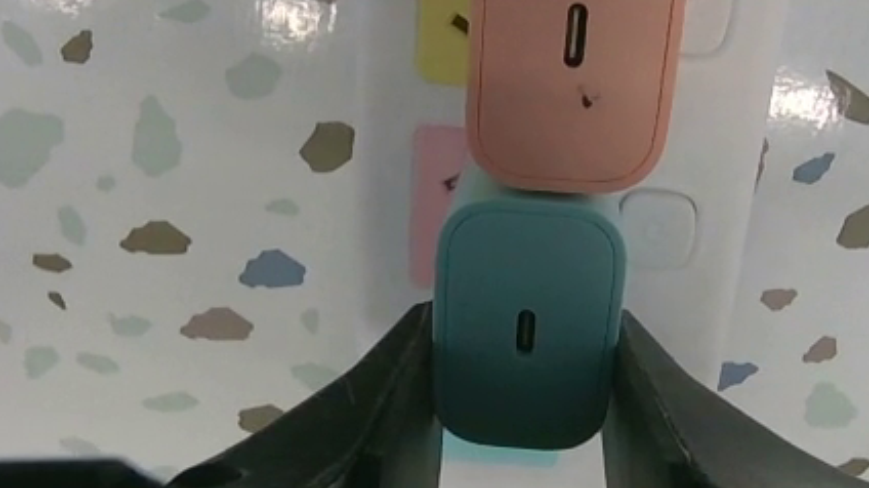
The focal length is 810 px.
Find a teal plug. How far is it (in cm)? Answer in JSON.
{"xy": [531, 265], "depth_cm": 11.4}
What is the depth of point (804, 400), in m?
0.25
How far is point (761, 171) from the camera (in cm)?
21.3
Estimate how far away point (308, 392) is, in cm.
24.6
